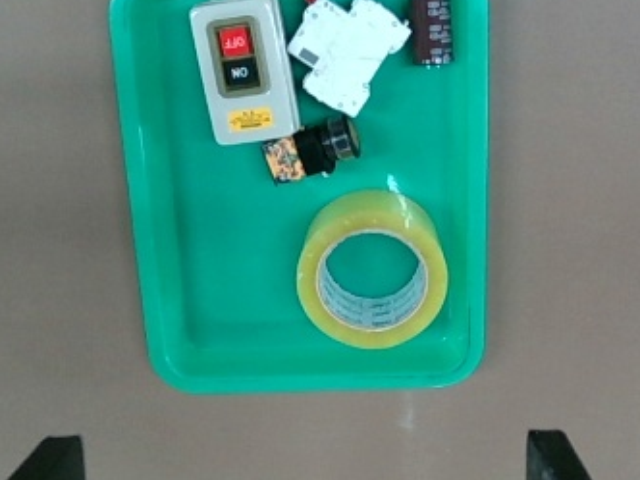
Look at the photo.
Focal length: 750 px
<question>Hit the green tray at [178, 274] sideways toward the farthest side edge of the frame. Which way is that, left or right?</question>
<answer>Right</answer>
<question>Going by the picture, should the green tray at [178, 274] be shifted left or right to make it more off-centre?</question>
<answer>Left</answer>
